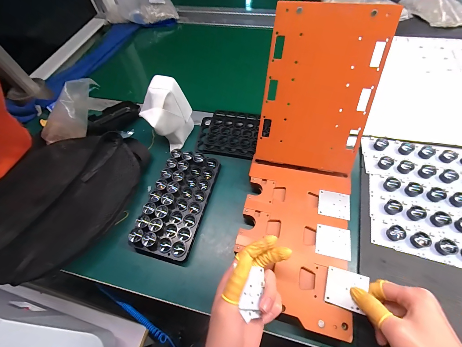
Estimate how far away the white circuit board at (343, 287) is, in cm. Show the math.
Edge pixels: (326, 277), (368, 289)
True size ≈ 5.6 cm
Size in pixels = √((368 − 326)² + (289 − 277)²) = 44 px
Focal length ≈ 220 px
Depth = focal length × true size ÷ size in pixels = 220 × 5.6 ÷ 44 = 28.0 cm
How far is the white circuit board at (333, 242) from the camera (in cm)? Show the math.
Edge pixels: (318, 224), (350, 261)
True size ≈ 7.2 cm
Size in pixels = √((350 − 318)² + (261 − 224)²) = 49 px
Depth = focal length × true size ÷ size in pixels = 220 × 7.2 ÷ 49 = 32.3 cm
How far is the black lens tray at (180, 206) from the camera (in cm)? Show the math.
Edge pixels: (193, 153), (154, 257)
True size ≈ 19.8 cm
Size in pixels = √((193 − 154)² + (257 − 153)²) = 111 px
Depth = focal length × true size ÷ size in pixels = 220 × 19.8 ÷ 111 = 39.2 cm
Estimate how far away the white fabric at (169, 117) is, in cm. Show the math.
Edge pixels: (148, 85), (190, 133)
True size ≈ 12.8 cm
Size in pixels = √((190 − 148)² + (133 − 85)²) = 64 px
Depth = focal length × true size ÷ size in pixels = 220 × 12.8 ÷ 64 = 44.0 cm
